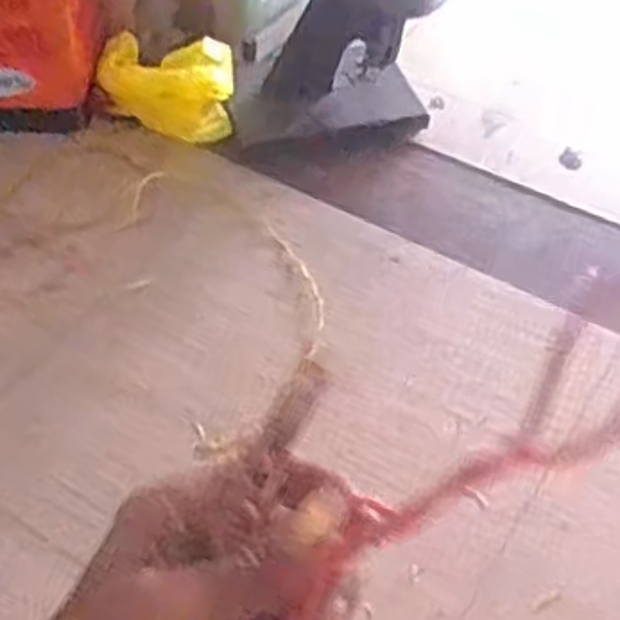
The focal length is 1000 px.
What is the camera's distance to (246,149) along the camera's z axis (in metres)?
1.563

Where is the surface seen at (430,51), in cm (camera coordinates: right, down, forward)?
(21.4, -46.1, 180.1)

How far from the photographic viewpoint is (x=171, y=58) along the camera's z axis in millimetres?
1498

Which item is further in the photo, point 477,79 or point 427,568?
point 477,79

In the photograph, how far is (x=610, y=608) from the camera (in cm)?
105.0

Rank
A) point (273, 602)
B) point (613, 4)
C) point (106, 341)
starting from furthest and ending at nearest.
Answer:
point (613, 4)
point (106, 341)
point (273, 602)

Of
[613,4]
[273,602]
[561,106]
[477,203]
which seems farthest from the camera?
[613,4]

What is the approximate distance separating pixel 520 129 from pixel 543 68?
31.6 cm

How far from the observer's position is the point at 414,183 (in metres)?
1.523

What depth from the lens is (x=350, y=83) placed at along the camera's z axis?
5.025ft

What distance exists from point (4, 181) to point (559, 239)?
819 millimetres

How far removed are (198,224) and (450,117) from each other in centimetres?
43.8

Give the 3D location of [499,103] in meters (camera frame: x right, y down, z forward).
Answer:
(0.323, -0.355, 1.743)

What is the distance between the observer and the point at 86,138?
1.534 m

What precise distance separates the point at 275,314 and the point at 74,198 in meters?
0.417

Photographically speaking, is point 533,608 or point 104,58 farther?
point 104,58

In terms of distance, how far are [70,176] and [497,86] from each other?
30.20 inches

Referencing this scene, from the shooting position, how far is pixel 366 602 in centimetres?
100.1

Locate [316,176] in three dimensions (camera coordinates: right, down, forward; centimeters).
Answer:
(0.9, -20.8, 156.7)

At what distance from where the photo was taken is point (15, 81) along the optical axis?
4.819ft

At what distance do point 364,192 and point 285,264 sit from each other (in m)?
0.266

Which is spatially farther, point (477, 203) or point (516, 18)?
point (516, 18)

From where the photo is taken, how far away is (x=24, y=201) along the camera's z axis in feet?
4.903
